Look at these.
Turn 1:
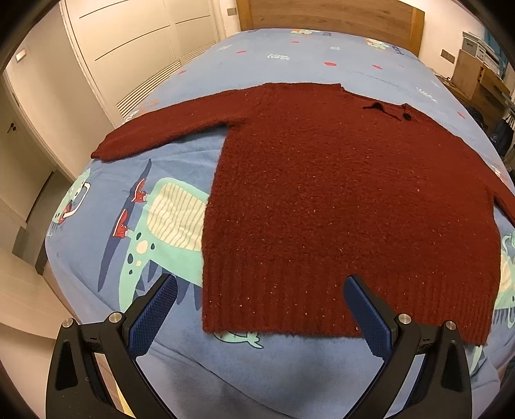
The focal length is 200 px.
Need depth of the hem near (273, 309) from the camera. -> 17.0 cm
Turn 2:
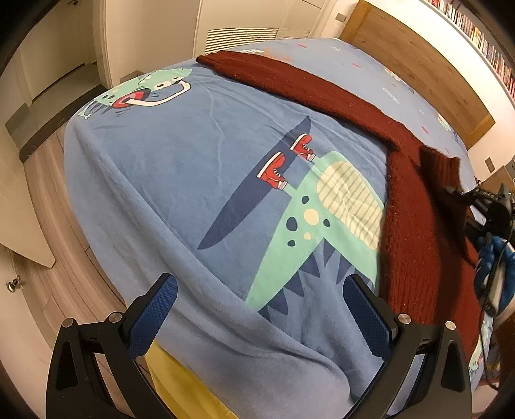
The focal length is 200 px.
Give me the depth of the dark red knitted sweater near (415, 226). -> 22.3 cm
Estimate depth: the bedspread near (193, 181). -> 19.0 cm
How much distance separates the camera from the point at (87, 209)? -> 16.4 cm
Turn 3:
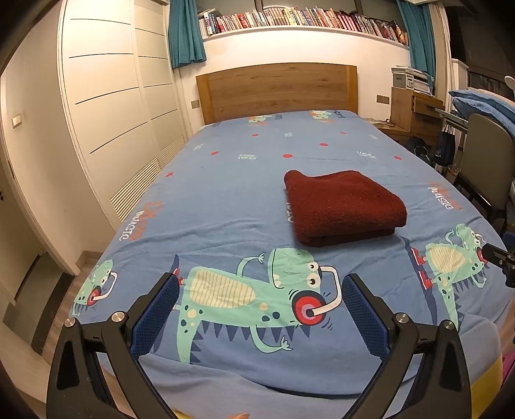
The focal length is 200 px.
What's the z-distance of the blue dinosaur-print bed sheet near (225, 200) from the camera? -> 59.4 cm
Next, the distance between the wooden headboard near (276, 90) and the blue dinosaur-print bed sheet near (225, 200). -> 152.0 cm
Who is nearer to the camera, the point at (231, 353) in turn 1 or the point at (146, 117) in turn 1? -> the point at (231, 353) in turn 1
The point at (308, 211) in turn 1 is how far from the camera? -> 20.9 cm
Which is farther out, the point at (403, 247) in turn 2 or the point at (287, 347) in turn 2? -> the point at (403, 247) in turn 2
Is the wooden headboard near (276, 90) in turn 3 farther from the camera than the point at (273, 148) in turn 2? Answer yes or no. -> yes
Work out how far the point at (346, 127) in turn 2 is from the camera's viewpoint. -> 28.7 cm
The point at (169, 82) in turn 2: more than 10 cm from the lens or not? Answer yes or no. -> yes
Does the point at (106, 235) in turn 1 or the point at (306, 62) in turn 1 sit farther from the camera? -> the point at (306, 62) in turn 1
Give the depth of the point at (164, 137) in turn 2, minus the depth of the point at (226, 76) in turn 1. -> -24.7 cm
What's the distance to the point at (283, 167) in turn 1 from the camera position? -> 23.8 cm
